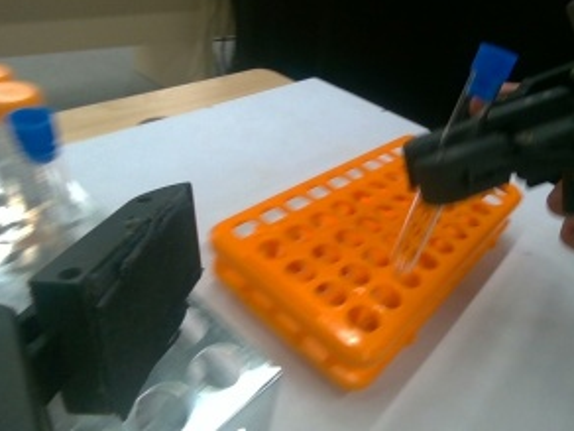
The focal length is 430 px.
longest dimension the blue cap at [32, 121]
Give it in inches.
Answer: 0.8
